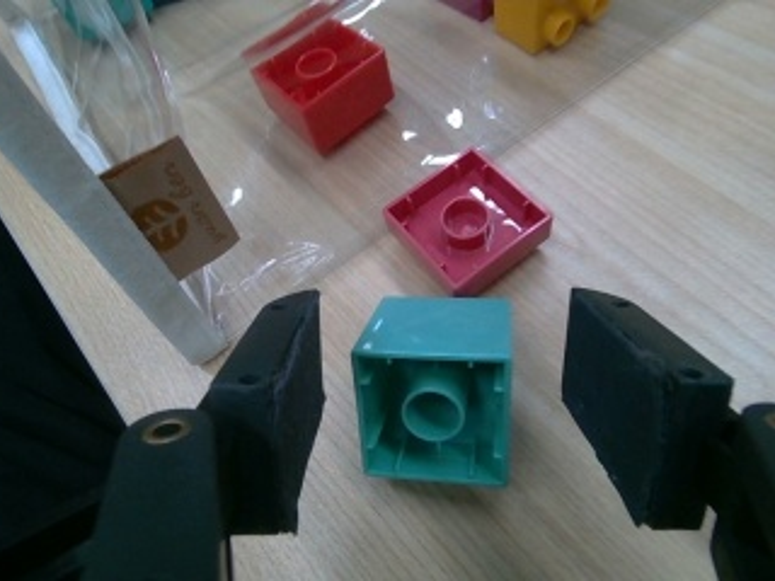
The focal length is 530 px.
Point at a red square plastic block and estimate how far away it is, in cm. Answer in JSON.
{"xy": [323, 81], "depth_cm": 15.4}
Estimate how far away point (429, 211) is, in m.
0.14
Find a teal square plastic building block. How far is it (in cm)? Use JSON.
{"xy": [437, 388], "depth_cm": 10.5}
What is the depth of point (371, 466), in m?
0.11
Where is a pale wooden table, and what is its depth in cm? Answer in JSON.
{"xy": [735, 182], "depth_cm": 14.1}
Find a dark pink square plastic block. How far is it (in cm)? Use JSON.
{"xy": [468, 219], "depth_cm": 14.0}
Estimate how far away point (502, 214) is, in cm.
14.0
